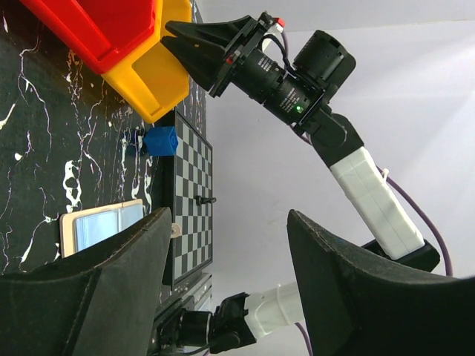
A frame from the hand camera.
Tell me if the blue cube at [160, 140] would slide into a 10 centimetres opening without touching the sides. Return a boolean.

true

